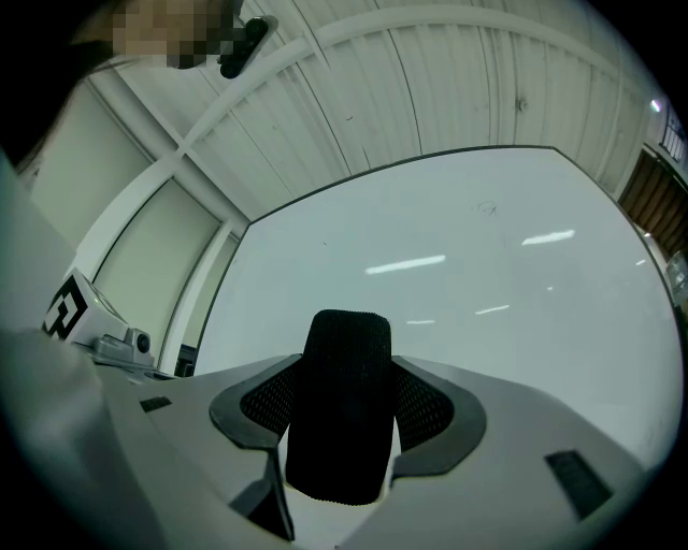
Q: which one closer to camera, the point at column 407, row 185 or the point at column 492, row 263?
A: The point at column 492, row 263 is nearer the lens.
Q: which one closer to camera, the point at column 473, row 165 or the point at column 245, row 162?
A: The point at column 473, row 165 is nearer the lens.
Q: which one closer to camera, the point at column 255, row 153 or the point at column 397, row 268?
A: The point at column 397, row 268 is nearer the lens.
Q: How far away from the viewer does the point at column 248, row 332 sit (mm)?
A: Roughly 292 millimeters from the viewpoint.
